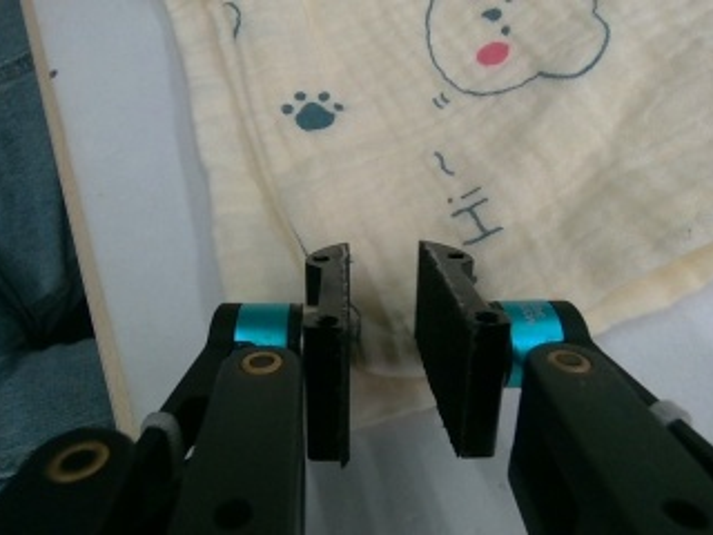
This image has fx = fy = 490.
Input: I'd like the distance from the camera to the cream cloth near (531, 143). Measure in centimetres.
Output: 13.0cm
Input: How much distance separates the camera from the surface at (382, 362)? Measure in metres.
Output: 0.094m
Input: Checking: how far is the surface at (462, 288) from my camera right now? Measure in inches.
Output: 3.1in
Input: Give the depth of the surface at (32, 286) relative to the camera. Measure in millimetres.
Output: 284mm
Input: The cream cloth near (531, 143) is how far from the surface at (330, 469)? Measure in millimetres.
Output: 95mm
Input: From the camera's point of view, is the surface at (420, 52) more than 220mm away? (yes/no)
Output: no
